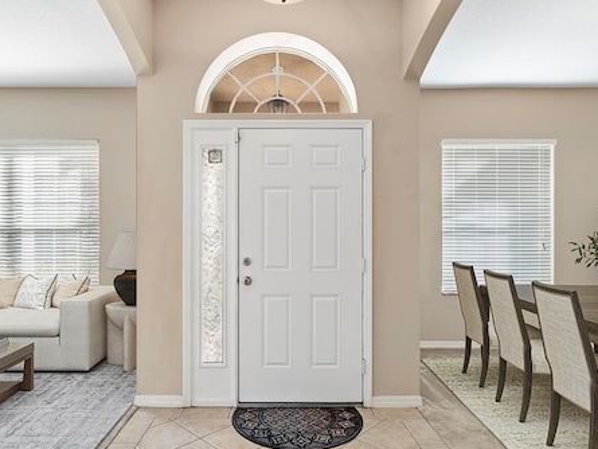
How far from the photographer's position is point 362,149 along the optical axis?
320cm

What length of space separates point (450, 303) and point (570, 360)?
2591 mm

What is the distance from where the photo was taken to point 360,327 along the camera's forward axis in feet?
10.4

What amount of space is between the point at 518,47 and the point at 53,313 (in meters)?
5.06

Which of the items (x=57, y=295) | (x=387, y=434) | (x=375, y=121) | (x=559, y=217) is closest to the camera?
(x=387, y=434)

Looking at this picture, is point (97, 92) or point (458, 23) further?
point (97, 92)

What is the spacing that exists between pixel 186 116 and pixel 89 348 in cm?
234

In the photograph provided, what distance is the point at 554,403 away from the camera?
2593 mm

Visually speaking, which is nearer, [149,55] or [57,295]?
[149,55]

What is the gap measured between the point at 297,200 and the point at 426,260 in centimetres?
241

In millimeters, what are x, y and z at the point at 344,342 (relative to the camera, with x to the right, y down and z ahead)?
(342, 898, 3161)

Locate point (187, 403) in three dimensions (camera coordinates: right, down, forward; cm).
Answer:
(-85, 136, 306)

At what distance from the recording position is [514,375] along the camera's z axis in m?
3.92

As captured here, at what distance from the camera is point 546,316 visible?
258cm

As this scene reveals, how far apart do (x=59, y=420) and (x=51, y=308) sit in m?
1.74

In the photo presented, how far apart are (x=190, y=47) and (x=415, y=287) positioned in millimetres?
2497

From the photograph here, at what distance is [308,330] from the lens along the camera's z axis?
10.3 ft

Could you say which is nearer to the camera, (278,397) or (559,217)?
(278,397)

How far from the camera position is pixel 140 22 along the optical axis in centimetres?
285

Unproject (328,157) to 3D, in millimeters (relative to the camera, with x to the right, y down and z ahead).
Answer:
(216, -497, 3192)

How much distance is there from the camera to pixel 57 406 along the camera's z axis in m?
2.96

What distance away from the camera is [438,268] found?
497 cm

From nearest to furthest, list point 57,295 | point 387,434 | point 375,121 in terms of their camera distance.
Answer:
point 387,434 < point 375,121 < point 57,295
